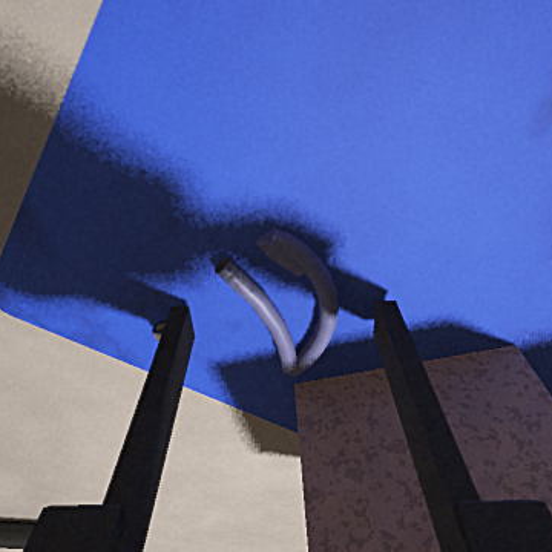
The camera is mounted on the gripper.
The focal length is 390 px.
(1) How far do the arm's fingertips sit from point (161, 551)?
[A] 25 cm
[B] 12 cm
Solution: [A] 25 cm
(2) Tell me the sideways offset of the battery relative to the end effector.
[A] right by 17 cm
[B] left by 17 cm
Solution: [B] left by 17 cm
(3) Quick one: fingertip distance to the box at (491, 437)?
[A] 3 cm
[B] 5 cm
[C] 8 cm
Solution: [C] 8 cm
